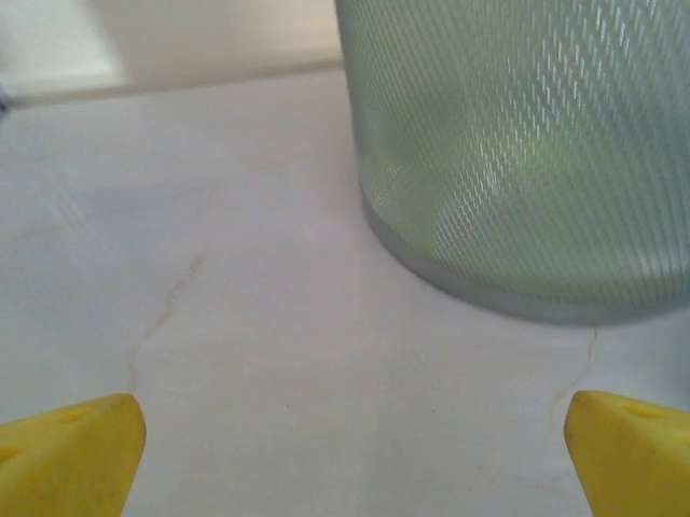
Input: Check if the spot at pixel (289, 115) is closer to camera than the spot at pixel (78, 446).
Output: no
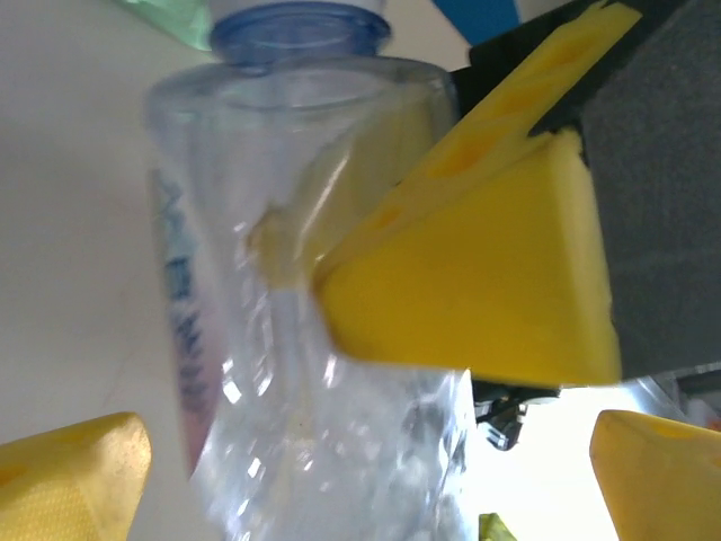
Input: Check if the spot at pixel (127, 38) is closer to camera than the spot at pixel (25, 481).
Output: no
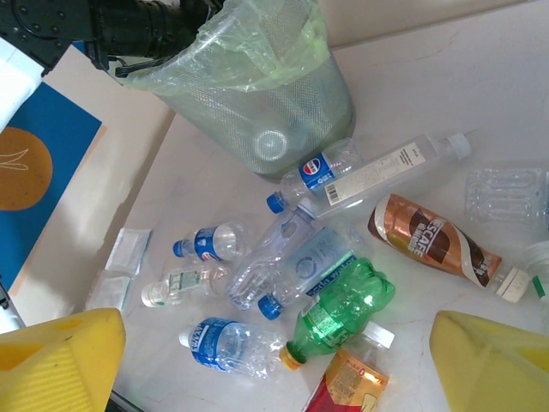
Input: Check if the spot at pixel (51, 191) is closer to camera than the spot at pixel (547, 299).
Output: no
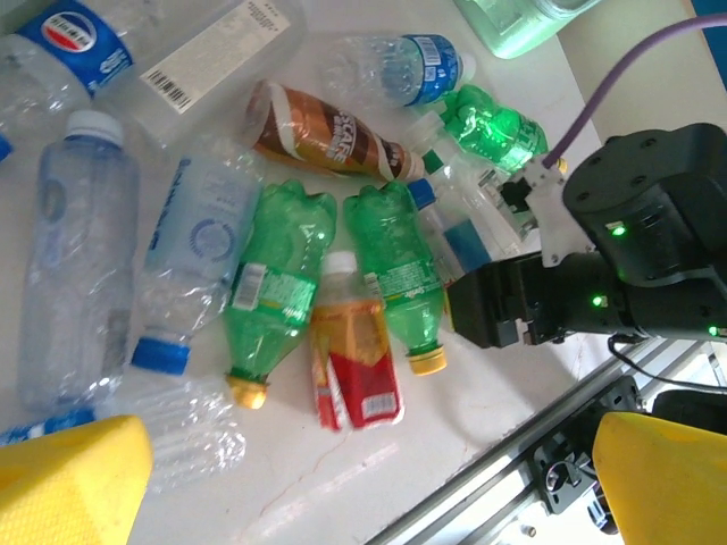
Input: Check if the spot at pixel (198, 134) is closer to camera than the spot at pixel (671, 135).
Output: no
